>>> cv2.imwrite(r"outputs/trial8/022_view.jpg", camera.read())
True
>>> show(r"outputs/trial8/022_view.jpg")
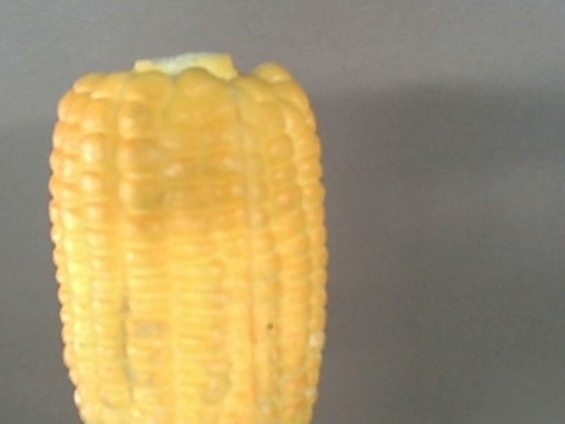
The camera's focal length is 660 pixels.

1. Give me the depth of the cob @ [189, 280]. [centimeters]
Approx. 10.5 centimeters
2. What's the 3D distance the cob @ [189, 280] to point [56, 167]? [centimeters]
Approx. 2.9 centimeters
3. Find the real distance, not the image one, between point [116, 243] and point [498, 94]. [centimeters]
Approx. 18.6 centimeters
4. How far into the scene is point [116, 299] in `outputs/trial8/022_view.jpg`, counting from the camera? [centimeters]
Approx. 10.5 centimeters
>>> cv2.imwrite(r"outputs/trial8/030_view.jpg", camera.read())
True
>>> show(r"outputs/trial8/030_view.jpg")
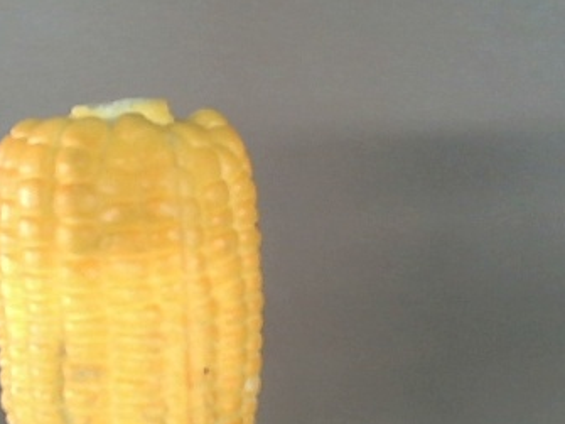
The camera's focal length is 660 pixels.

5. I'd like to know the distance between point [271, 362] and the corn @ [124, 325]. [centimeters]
Approx. 25.1 centimeters
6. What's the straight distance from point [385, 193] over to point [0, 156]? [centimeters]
Approx. 24.7 centimeters
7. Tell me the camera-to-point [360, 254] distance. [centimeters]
Approx. 33.7 centimeters
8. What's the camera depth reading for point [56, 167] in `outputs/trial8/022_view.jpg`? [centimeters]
Approx. 10.7 centimeters
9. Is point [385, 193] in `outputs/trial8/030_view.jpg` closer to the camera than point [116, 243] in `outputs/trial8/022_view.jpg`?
No
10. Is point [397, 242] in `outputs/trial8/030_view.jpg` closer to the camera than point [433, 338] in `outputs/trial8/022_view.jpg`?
No
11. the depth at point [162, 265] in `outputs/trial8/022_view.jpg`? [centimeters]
Approx. 10.4 centimeters
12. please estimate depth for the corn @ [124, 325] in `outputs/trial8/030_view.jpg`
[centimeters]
Approx. 10.2 centimeters
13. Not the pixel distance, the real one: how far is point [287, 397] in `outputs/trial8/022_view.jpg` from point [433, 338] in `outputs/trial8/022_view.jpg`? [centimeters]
Approx. 16.5 centimeters
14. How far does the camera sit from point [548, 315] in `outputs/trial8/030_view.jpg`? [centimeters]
Approx. 35.6 centimeters
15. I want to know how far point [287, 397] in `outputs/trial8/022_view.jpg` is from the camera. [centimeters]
Approx. 11.8 centimeters
